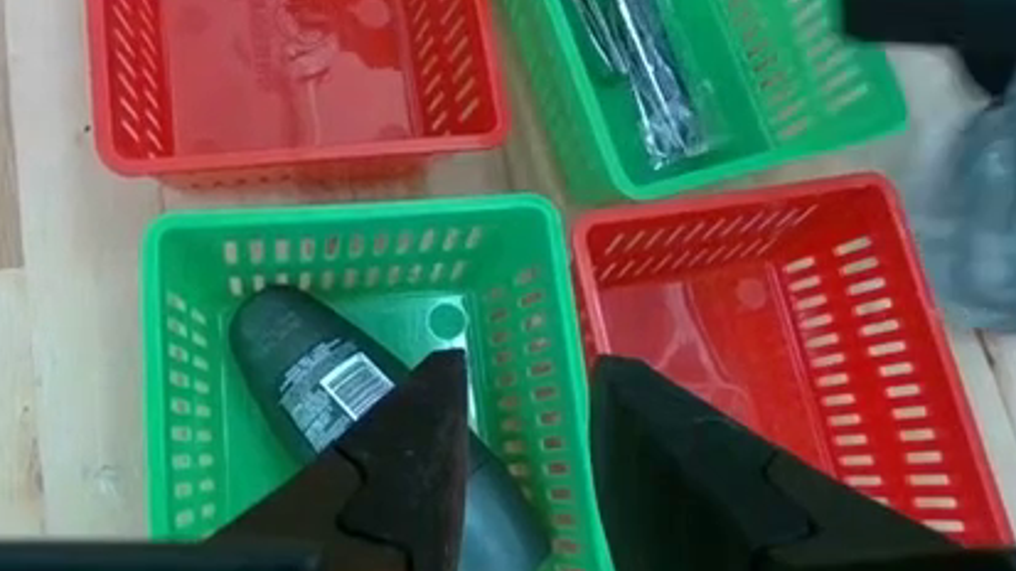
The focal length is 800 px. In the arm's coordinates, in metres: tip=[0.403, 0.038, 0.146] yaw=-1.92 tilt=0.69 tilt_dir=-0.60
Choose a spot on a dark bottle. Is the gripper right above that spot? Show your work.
Dark bottle: pixel (318, 372)
Where the gripper would land: (389, 447)
Gap right in the picture ≈ -0.025 m
Gap up in the picture ≈ 0.019 m
Picture right, in the arm's axes = (cos(yaw), sin(yaw)) = (cos(-1.92), sin(-1.92)) = (-0.342, -0.940)
Picture up, in the arm's axes = (-sin(yaw), cos(yaw)) = (0.940, -0.342)
Move = gap right · picture right + gap up · picture up = -0.025 · (-0.342, -0.940) + 0.019 · (0.940, -0.342) = (0.026, 0.017) m
New position = tip + move = (0.403, 0.038) + (0.026, 0.017) = (0.429, 0.055) m
Length of the move = √(0.026² + 0.017²) = 0.031 m
Lined up (within 0.02 m)? 0.031 ≥ 0.02, so no
